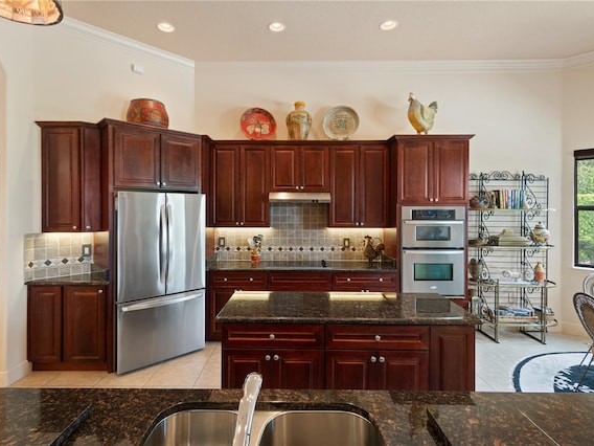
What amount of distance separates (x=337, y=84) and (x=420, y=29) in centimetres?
123

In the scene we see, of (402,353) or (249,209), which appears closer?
(402,353)

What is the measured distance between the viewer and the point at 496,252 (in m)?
4.50

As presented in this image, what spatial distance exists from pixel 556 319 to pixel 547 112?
9.31ft

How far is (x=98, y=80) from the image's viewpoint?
3.79 m

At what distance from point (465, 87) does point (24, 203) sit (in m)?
5.45

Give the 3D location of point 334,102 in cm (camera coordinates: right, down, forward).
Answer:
(52, -168, 454)

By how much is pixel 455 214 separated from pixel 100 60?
4553 millimetres

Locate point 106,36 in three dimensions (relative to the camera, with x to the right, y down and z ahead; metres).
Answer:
(-2.22, -2.17, 3.77)

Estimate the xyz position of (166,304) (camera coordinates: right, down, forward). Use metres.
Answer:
(-1.40, 0.87, 3.49)

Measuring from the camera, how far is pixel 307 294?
2512 millimetres

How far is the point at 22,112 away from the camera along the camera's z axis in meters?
3.22

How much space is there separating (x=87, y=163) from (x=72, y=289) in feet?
4.17

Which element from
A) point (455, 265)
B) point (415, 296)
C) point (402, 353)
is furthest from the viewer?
point (455, 265)

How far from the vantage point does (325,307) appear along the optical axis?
2.16 m

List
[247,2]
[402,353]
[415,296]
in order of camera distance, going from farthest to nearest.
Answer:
1. [247,2]
2. [415,296]
3. [402,353]

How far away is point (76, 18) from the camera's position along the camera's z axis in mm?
3485

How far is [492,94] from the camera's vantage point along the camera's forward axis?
4.50 m

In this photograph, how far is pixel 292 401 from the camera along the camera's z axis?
1058mm

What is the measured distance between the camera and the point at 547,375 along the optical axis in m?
3.27

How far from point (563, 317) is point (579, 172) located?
78.0 inches

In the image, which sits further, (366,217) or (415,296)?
(366,217)

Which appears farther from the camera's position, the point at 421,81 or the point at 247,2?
the point at 421,81
